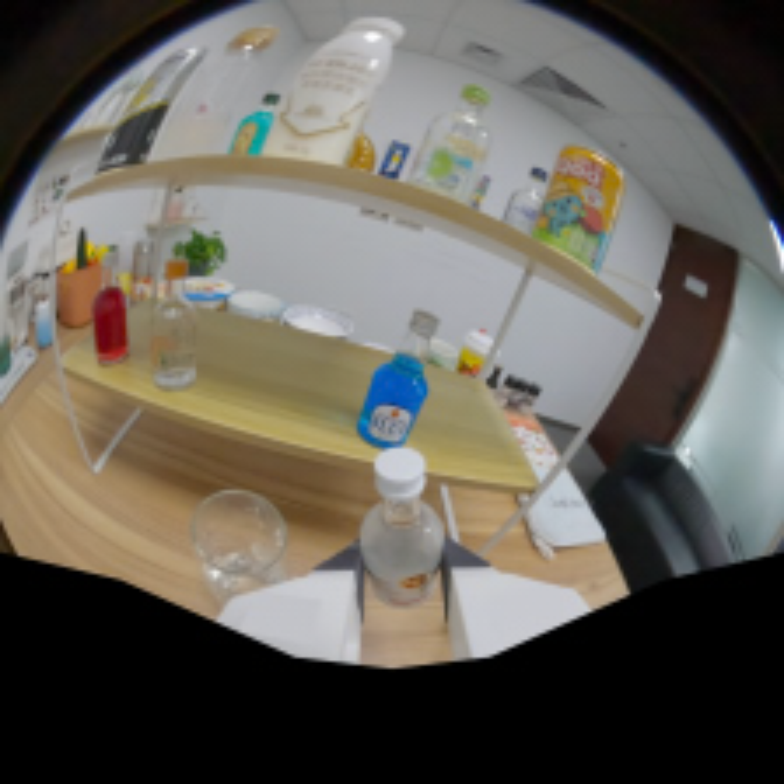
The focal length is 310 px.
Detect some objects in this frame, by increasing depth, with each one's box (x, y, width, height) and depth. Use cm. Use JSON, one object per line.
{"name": "clear bottle with green cap", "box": [410, 84, 80, 119], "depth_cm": 12.5}
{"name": "orange green can", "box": [532, 147, 91, 126], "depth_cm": 13.3}
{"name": "empty clear glass bottle", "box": [150, 276, 46, 112], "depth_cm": 17.1}
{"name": "blue liquid bottle", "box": [357, 312, 81, 136], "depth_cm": 19.9}
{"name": "clear drinking glass", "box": [192, 490, 95, 116], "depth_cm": 20.6}
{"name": "white bottle", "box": [504, 168, 42, 66], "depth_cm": 21.8}
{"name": "wooden two-tier shelf", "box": [63, 154, 581, 340], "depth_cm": 24.3}
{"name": "green potted plant", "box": [172, 228, 56, 48], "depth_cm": 107.6}

